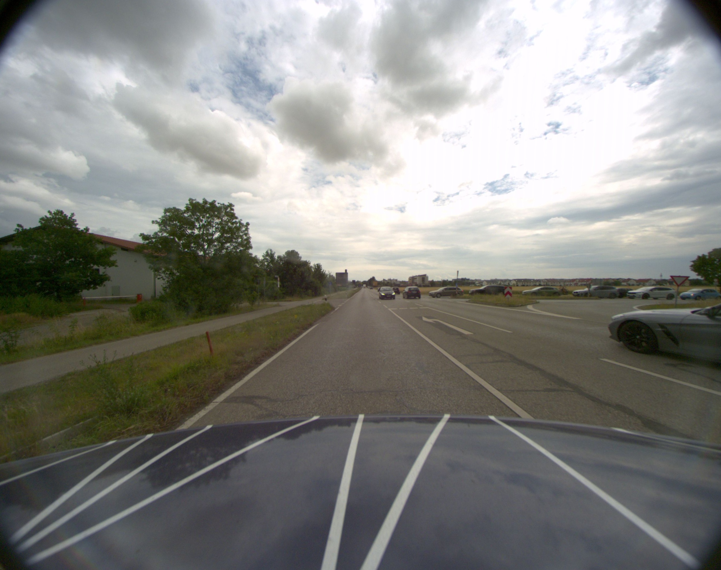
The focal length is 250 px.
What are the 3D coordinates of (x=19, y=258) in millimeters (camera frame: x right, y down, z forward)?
(-29173, -2499, 21542)

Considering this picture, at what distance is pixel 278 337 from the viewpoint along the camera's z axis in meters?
7.72

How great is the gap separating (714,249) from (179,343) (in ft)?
248

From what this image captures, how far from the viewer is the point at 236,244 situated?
61.2 ft

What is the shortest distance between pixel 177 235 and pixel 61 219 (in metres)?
16.2

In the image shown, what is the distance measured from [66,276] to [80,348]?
2137 centimetres

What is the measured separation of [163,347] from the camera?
813 centimetres

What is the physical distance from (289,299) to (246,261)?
16812mm

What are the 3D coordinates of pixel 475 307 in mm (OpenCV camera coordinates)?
(8202, 1423, 18215)

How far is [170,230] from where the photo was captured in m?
15.9

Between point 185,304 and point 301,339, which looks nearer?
point 301,339

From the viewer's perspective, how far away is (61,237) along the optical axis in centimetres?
2271

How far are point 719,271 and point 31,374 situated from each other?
76415mm

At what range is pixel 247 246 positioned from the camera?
19913mm

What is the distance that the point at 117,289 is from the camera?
110 ft

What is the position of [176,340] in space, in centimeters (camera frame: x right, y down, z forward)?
(-672, 191, 918)

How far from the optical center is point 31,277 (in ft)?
66.9

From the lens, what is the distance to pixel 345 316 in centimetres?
1488

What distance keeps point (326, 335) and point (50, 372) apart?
268 inches

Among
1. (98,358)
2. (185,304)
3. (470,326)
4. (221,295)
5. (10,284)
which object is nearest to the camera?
(98,358)

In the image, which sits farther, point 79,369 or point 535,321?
point 535,321

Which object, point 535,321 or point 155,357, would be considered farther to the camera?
point 535,321

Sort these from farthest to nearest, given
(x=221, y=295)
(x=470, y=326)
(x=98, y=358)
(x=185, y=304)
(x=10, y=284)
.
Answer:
(x=10, y=284)
(x=221, y=295)
(x=185, y=304)
(x=470, y=326)
(x=98, y=358)
